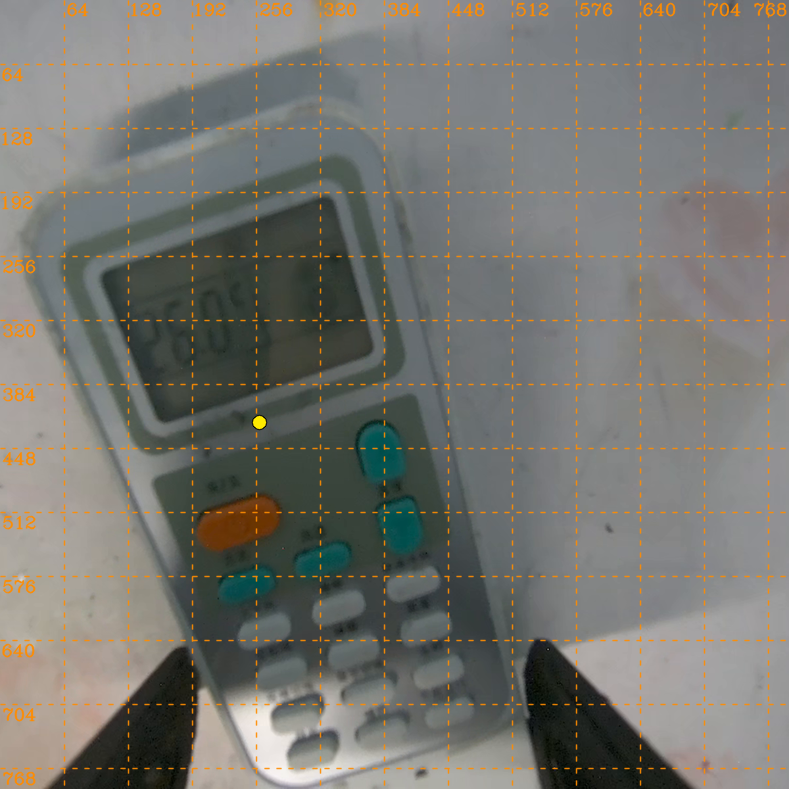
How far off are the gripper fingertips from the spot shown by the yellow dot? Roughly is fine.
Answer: Approximately 6 centimetres.
